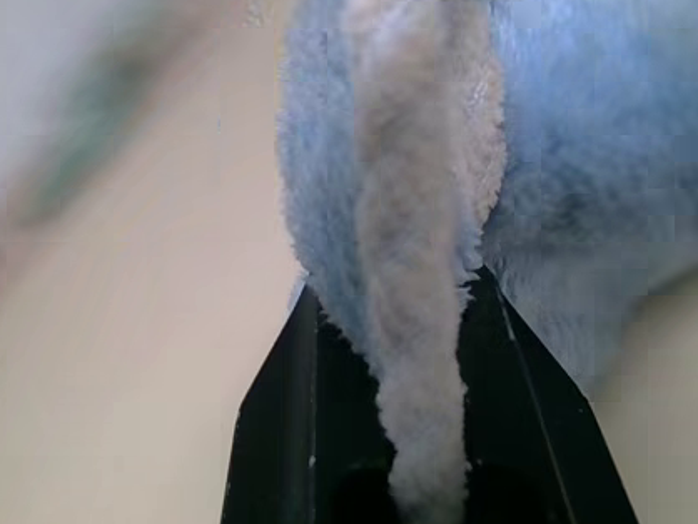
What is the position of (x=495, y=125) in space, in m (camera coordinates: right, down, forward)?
(0.017, -0.016, 0.077)

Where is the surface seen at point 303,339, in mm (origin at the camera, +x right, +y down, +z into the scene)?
(-5, 8, 69)

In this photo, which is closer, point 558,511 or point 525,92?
point 558,511

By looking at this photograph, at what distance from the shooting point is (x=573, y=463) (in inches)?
2.46

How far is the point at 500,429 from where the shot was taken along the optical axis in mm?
63

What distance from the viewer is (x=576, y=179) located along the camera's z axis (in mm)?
93

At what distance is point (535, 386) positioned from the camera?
0.218 ft

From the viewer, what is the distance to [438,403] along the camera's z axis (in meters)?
0.064

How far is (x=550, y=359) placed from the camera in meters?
0.068

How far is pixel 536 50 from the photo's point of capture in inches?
3.61

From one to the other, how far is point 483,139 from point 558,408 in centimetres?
3.2

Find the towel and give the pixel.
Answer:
(627, 151)

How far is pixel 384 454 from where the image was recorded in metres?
0.062

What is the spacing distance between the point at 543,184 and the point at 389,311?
0.040 metres

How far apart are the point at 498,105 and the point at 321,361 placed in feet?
0.120
